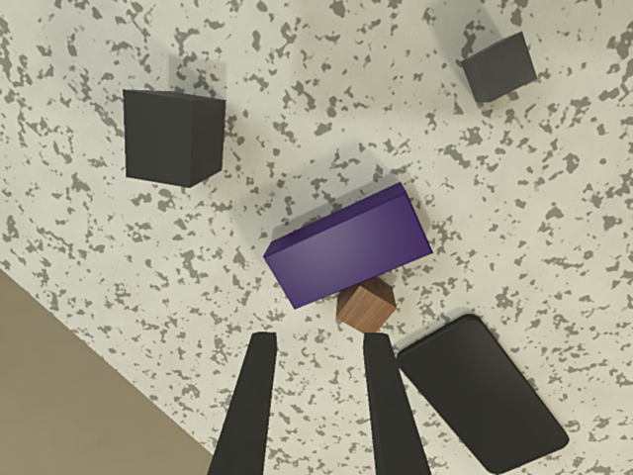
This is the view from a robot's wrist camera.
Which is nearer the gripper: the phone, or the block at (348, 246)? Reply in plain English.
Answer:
Of the phone and the block at (348, 246), the manipulator's fingertips sit nearer to the block.
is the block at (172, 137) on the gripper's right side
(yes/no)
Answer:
no
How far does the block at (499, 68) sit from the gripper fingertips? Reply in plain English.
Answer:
Distance from the claw tips to the block at (499, 68) is estimated at 192 mm.
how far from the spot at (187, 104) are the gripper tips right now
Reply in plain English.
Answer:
The spot at (187, 104) sits 157 mm from the gripper's fingertips.
